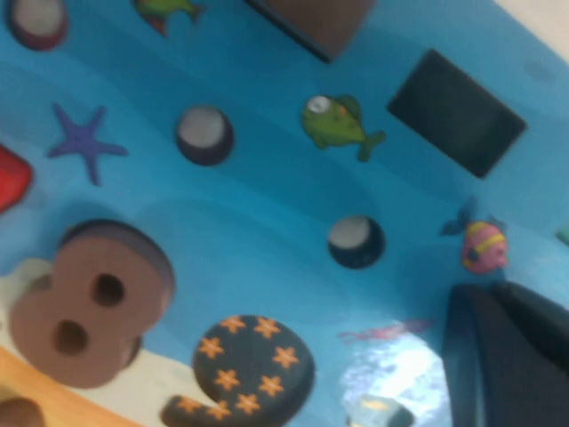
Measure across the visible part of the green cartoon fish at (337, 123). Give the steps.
Actual size ≈ 1.9 cm
Opposite edges: (314, 97), (368, 159)
Size in the image = √((368 − 314)² + (159 − 97)²) = 82 px
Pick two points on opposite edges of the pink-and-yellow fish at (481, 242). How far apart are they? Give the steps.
Actual size ≈ 1.6 cm
Opposite edges: (457, 217), (503, 265)
Size in the image = √((503 − 457)² + (265 − 217)²) = 66 px
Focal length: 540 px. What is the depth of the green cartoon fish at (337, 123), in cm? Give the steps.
Depth = focal length × actual size ÷ size in the image = 540 × 1.9 ÷ 82 = 12.5 cm
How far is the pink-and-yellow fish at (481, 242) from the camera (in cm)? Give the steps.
Depth = focal length × actual size ÷ size in the image = 540 × 1.6 ÷ 66 = 13.1 cm
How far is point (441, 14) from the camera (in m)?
0.112
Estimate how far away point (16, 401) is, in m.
0.143
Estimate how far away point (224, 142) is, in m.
0.122
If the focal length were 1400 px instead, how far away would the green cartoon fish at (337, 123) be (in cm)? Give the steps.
Depth = focal length × actual size ÷ size in the image = 1400 × 1.9 ÷ 82 = 32.4 cm
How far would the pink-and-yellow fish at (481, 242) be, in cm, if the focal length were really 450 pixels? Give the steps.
Depth = focal length × actual size ÷ size in the image = 450 × 1.6 ÷ 66 = 10.9 cm
